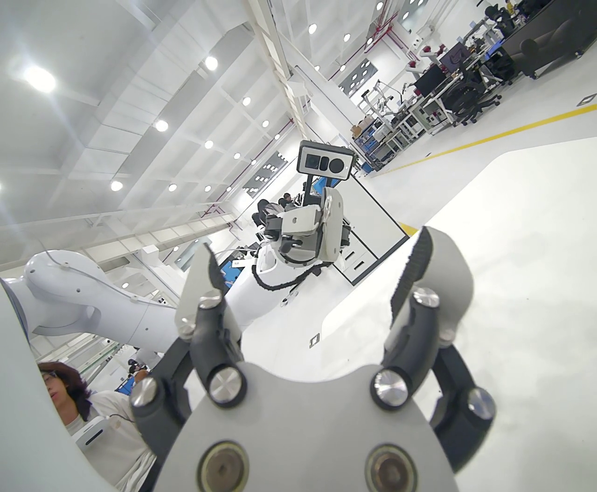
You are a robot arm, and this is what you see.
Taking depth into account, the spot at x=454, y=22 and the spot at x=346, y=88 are 8.2 feet apart.
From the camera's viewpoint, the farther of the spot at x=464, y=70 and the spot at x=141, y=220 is the spot at x=141, y=220.
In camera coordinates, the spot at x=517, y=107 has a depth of 7.8 feet.
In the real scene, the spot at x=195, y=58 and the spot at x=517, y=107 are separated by 13.8 feet, point to point.
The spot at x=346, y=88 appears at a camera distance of 18.6 feet.
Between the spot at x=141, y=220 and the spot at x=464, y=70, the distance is 21.9 feet.
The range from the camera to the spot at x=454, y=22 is 13.0 feet.
